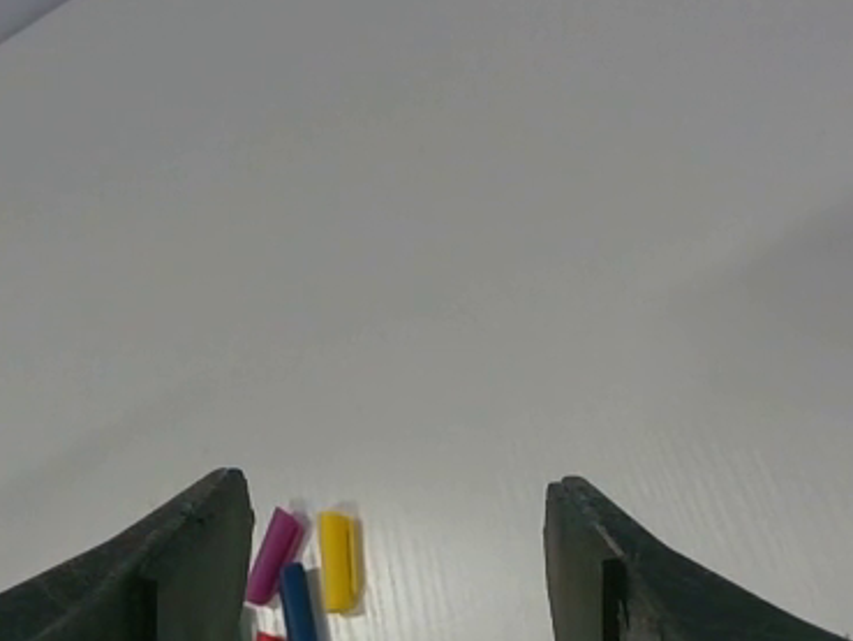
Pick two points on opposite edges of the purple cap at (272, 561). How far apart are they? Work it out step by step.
Actual size ≈ 4.0 cm
Edge pixels: (257, 602), (292, 513)
Apparent size = √((292 - 257)² + (602 - 513)²) = 96 px
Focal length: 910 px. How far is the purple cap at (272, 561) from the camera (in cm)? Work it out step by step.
Distance from the camera = focal length · actual size / apparent size = 910 · 4.0 / 96 = 37.9 cm
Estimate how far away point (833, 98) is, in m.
0.36
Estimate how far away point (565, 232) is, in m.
0.39
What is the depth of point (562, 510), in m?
0.13
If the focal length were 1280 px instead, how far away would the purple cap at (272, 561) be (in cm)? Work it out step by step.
Distance from the camera = focal length · actual size / apparent size = 1280 · 4.0 / 96 = 53.3 cm
